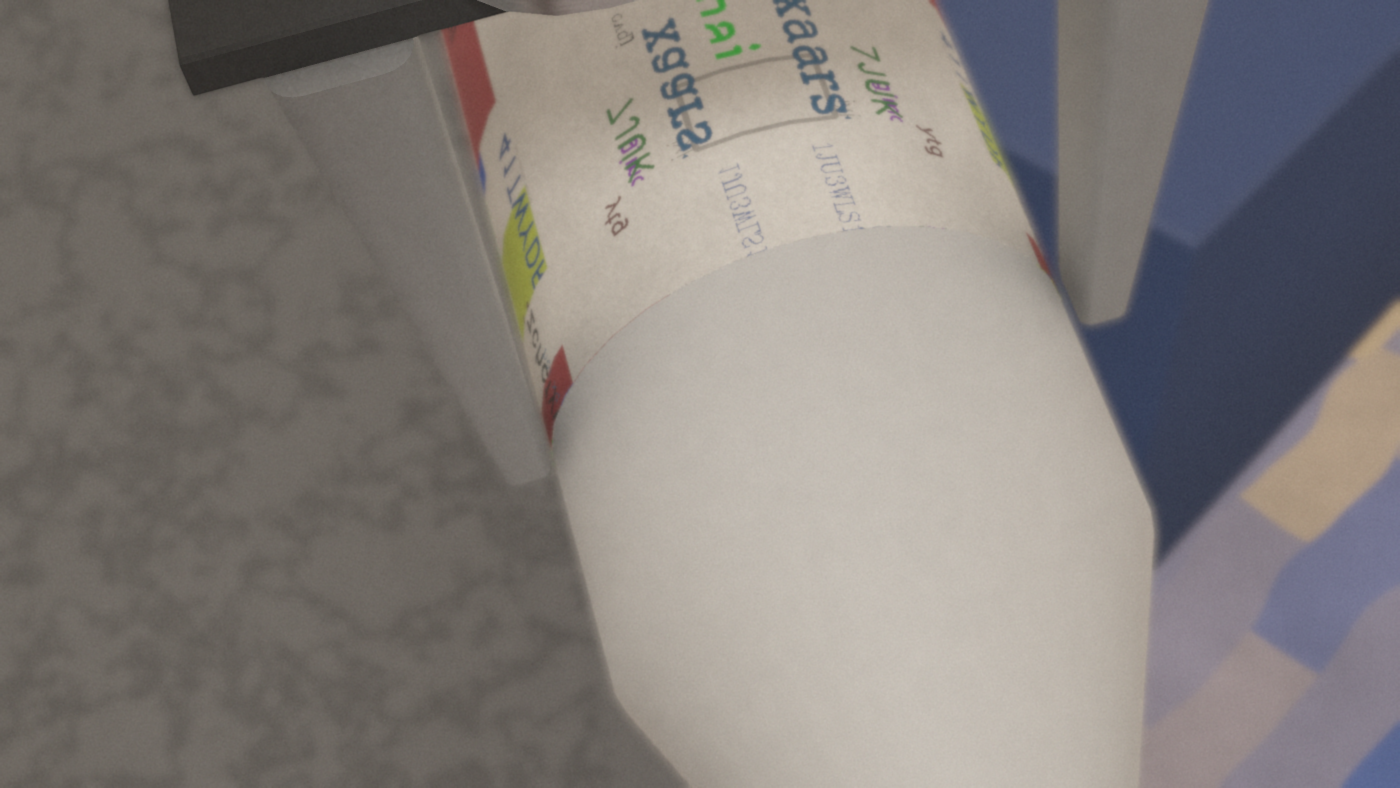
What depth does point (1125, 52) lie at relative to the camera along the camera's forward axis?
0.279 metres

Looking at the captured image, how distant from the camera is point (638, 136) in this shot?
0.326 m

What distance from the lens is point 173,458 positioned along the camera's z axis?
6.250 ft

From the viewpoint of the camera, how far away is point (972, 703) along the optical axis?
0.934 ft

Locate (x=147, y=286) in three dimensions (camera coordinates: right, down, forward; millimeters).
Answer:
(-471, -92, 2036)

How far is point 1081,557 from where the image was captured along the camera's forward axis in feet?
0.972

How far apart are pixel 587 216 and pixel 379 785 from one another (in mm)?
1422

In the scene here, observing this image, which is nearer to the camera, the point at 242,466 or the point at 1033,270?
the point at 1033,270

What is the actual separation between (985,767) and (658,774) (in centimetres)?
144.6

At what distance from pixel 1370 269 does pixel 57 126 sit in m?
1.246

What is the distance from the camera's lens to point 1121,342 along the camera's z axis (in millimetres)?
1213

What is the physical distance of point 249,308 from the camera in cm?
202.0

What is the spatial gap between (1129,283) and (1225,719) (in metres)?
0.404

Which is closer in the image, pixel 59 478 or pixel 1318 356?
pixel 1318 356

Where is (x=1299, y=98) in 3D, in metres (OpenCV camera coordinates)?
(0.304, -0.150, 1.211)

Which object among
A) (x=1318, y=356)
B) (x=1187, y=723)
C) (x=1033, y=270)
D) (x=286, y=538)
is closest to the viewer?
(x=1033, y=270)

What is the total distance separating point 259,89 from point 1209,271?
4.098 ft

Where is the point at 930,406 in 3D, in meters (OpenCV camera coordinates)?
(0.028, 0.002, 0.295)

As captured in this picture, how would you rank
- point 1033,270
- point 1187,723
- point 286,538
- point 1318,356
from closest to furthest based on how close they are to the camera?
1. point 1033,270
2. point 1187,723
3. point 1318,356
4. point 286,538

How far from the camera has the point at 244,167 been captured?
2140 millimetres

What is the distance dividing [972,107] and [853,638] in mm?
94

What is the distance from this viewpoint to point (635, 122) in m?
0.327

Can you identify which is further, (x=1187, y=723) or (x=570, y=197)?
(x=1187, y=723)
